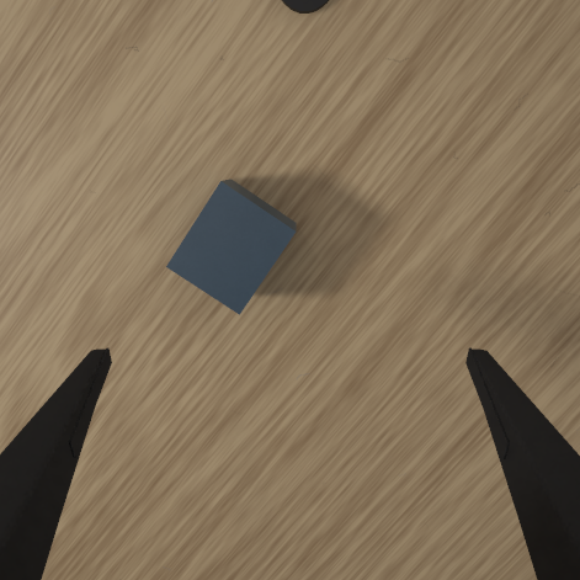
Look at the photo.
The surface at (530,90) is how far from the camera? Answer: It's about 23.2 cm away.
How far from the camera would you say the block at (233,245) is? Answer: 21.3 cm.
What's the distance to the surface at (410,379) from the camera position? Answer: Estimated at 25.7 cm.
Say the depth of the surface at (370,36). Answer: I'd estimate 22.9 cm.
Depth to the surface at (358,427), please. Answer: It's roughly 26.2 cm from the lens.
